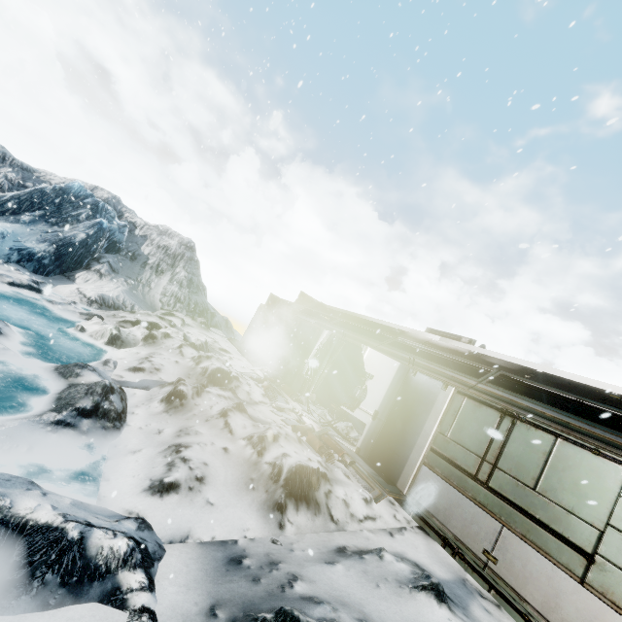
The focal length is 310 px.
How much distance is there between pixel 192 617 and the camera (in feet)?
10.2

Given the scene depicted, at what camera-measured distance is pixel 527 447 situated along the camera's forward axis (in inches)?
220

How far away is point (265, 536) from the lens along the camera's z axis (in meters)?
4.71

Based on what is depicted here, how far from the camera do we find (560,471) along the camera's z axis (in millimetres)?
5090

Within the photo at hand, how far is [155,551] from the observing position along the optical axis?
378 centimetres

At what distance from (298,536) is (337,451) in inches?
120

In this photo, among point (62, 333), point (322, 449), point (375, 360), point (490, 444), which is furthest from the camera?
point (62, 333)

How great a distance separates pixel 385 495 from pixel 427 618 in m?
2.97

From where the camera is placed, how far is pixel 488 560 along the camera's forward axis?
208 inches

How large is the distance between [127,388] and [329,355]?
6671 millimetres

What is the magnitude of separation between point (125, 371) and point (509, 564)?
931cm

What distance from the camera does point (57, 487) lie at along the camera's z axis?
4.45 meters

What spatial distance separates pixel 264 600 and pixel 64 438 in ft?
13.5

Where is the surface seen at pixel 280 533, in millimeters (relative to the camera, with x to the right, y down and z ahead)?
(-480, 3484, 4879)

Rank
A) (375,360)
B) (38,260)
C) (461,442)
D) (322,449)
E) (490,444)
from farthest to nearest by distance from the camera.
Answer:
(38,260), (375,360), (322,449), (461,442), (490,444)

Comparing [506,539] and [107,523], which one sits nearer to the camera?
[107,523]

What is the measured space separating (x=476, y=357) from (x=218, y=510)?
28.0 ft

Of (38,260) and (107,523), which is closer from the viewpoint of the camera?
(107,523)

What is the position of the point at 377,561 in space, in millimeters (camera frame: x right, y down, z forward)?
(960, 3609, 4484)

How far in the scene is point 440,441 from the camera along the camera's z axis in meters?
6.84

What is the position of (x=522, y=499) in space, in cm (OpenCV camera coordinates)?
(361, 321, 531)

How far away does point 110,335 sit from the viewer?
10.2 metres

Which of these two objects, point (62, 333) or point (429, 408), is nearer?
point (429, 408)
